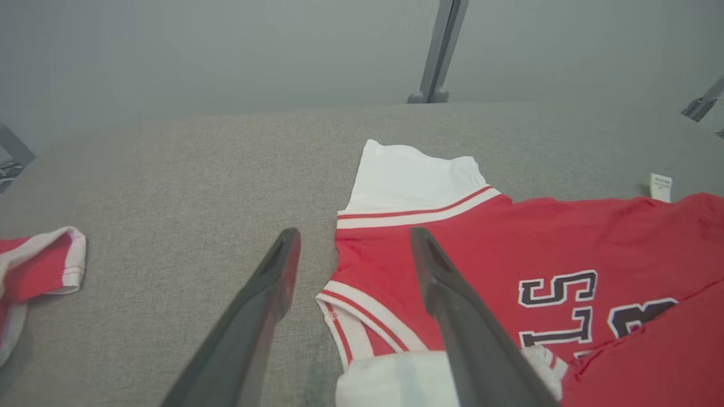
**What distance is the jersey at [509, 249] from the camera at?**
22.6 centimeters.

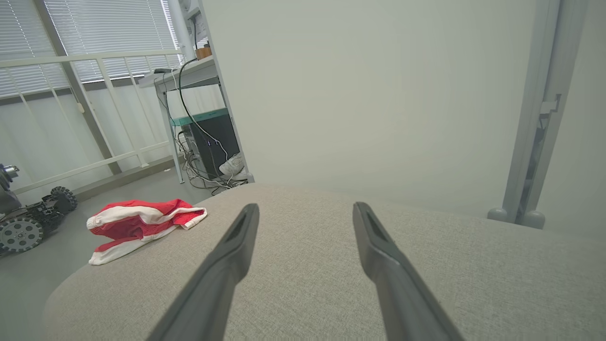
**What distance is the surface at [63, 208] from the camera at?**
148.2 centimeters.

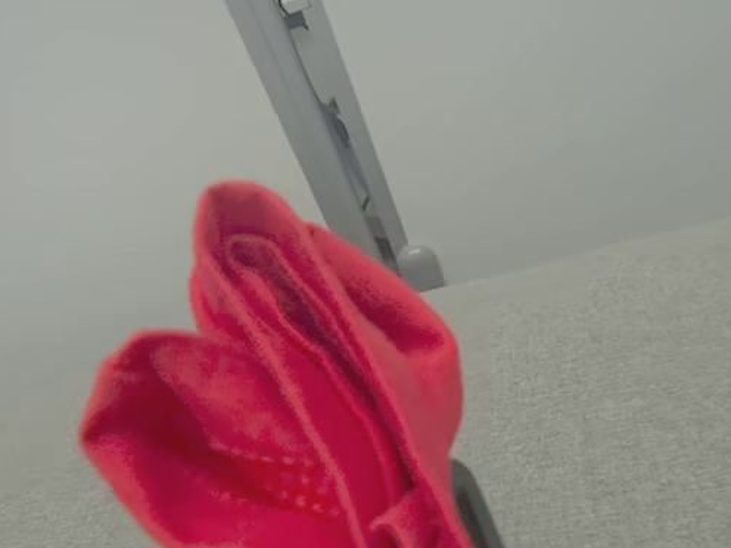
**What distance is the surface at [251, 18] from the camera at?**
61.7 centimeters.

